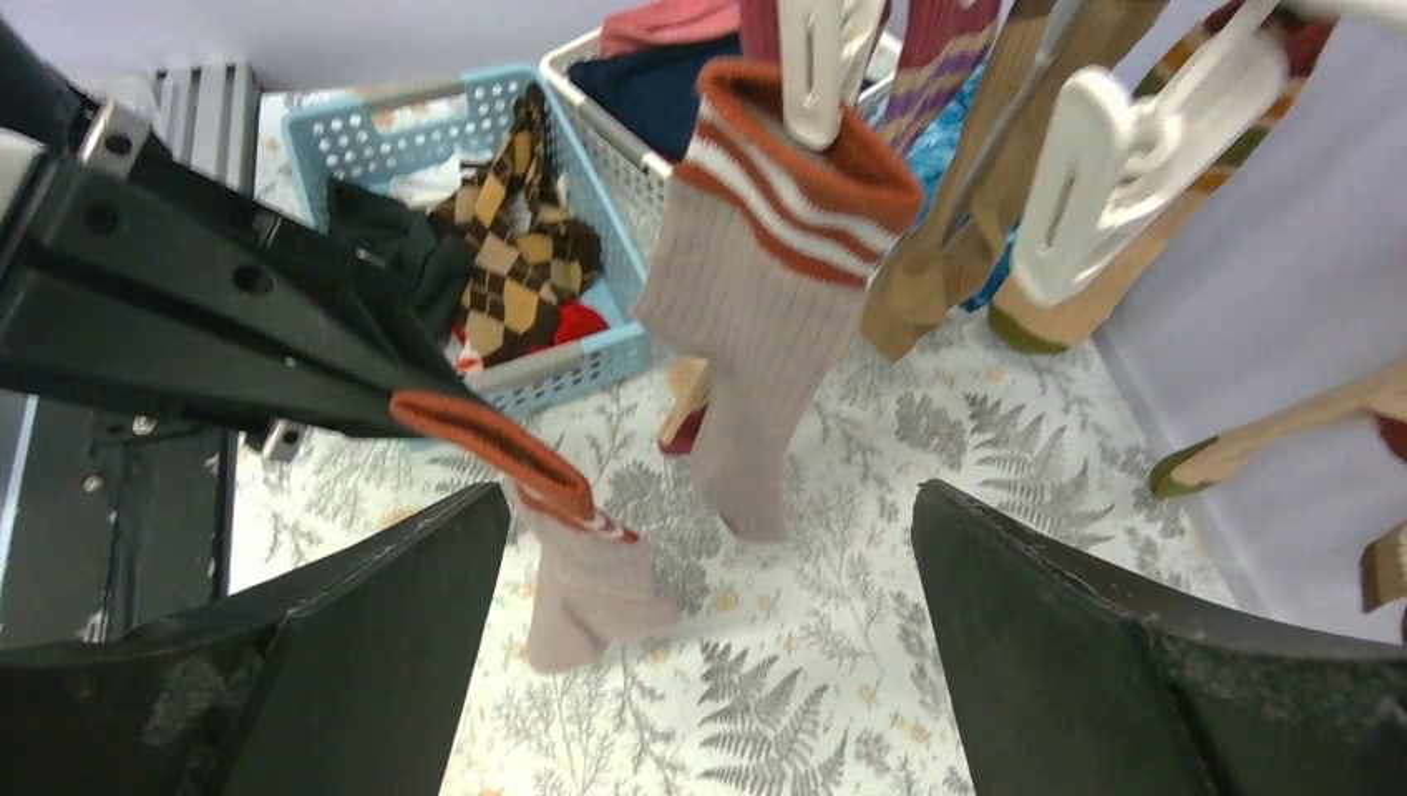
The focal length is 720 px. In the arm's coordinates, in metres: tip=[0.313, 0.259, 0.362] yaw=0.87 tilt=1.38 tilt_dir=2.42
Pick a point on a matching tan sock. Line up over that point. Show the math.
Matching tan sock: at (934, 274)
Going straight down, the gripper lands at: (651, 702)
Offset right in the picture ≈ 0.172 m
Offset up in the picture ≈ 0.249 m
Picture right, in the arm's axes = (cos(yaw), sin(yaw)) = (cos(0.87), sin(0.87)) = (0.645, 0.764)
Picture up, in the arm's axes = (-sin(yaw), cos(yaw)) = (-0.764, 0.645)
Move = offset right × picture right + offset up × picture up = 0.172 × (0.645, 0.764) + 0.249 × (-0.764, 0.645) = (-0.079, 0.292) m
Goal = tip + move = (0.313, 0.259) + (-0.079, 0.292) = (0.234, 0.551) m
Length of the move = √((-0.079)² + 0.292²) = 0.302 m
Lined up to begin with (within 0.02 m)? 0.302 ≥ 0.02, so no
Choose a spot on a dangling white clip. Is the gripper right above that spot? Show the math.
Dangling white clip: at (813, 32)
Going straight down, the gripper lands at: (651, 702)
Offset right in the picture ≈ 0.020 m
Offset up in the picture ≈ 0.097 m
Picture right, in the arm's axes = (cos(yaw), sin(yaw)) = (cos(0.87), sin(0.87)) = (0.645, 0.764)
Picture up, in the arm's axes = (-sin(yaw), cos(yaw)) = (-0.764, 0.645)
Move = offset right × picture right + offset up × picture up = 0.020 × (0.645, 0.764) + 0.097 × (-0.764, 0.645) = (-0.061, 0.078) m
Goal = tip + move = (0.313, 0.259) + (-0.061, 0.078) = (0.252, 0.337) m
Length of the move = √((-0.061)² + 0.078²) = 0.099 m
Lined up (within 0.02 m)? 0.099 ≥ 0.02, so no
